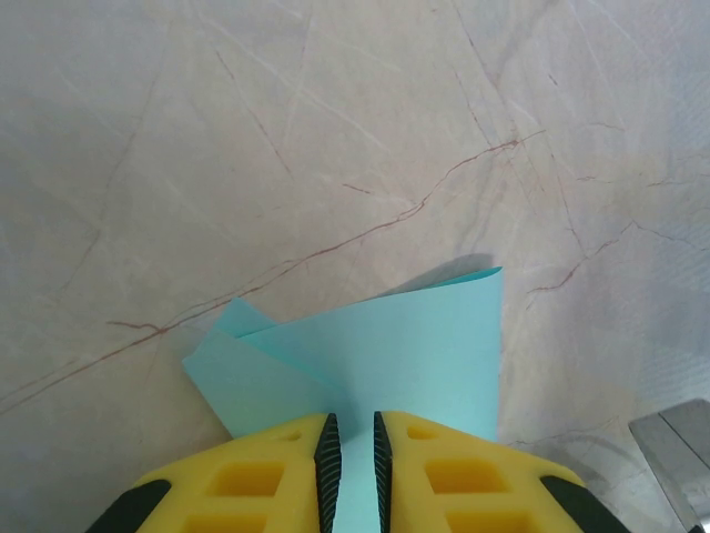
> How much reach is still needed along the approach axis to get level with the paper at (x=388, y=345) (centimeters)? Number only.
1.3
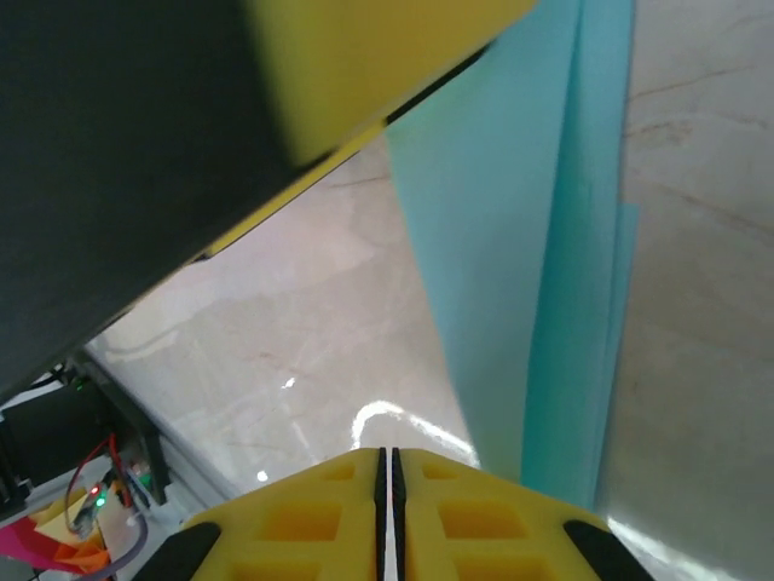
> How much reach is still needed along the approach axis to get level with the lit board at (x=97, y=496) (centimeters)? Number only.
20.0
